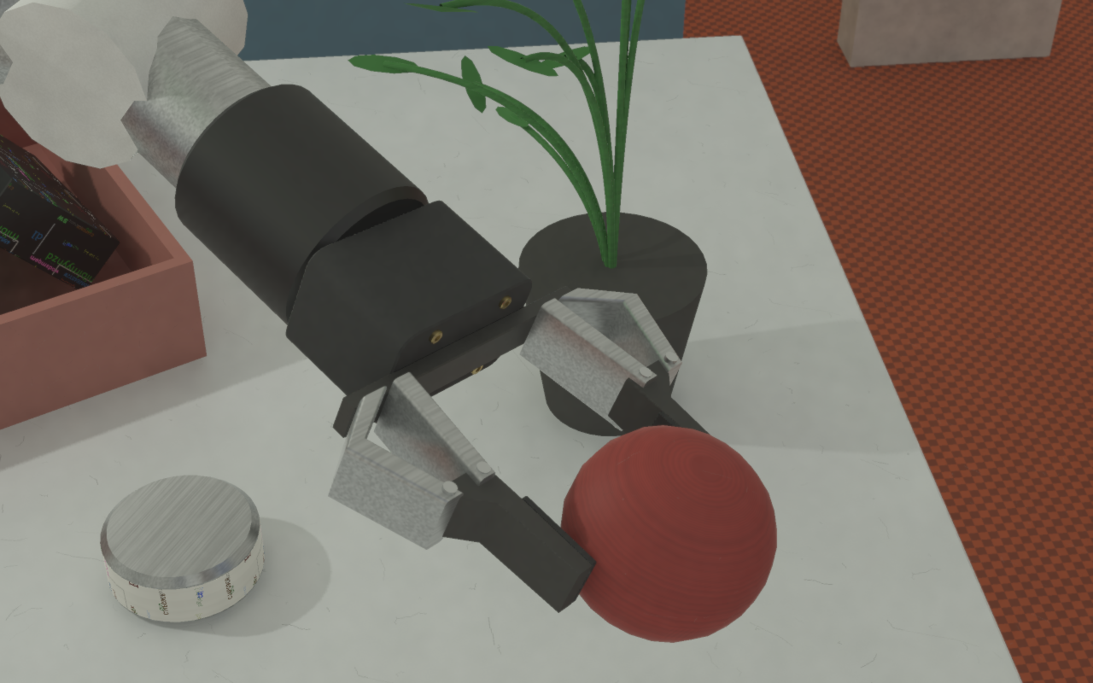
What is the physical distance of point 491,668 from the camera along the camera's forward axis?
88.7 centimetres

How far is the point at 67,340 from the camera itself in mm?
1016

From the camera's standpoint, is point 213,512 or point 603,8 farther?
point 603,8

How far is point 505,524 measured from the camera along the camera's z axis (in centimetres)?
51.3

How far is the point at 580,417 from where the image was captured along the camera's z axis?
40.15 inches

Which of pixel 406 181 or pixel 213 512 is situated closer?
pixel 406 181

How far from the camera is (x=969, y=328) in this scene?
2.221 m

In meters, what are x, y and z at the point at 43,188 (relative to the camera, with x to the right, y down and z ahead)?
(-0.320, -0.098, 1.084)

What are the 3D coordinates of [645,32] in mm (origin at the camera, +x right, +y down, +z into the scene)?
(100, -310, 1706)

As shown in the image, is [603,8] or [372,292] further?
[603,8]

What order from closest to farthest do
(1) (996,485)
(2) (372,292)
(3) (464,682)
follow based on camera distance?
1. (2) (372,292)
2. (3) (464,682)
3. (1) (996,485)

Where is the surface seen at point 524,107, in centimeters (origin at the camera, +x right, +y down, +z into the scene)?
(-1.2, -13.2, 96.1)

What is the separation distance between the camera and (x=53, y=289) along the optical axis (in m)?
1.128

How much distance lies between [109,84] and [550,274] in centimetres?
42.6

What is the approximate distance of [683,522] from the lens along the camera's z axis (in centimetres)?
50.1

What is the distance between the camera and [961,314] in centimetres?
224.4

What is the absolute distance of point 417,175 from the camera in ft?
4.083

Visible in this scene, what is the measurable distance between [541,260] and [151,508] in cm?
26.3

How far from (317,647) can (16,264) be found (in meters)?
0.407

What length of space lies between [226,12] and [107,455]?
0.445m

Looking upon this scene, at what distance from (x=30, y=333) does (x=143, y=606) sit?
19.7 cm

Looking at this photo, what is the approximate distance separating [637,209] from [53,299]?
41.9 cm

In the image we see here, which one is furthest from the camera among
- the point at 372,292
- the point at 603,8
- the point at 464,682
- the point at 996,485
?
the point at 996,485
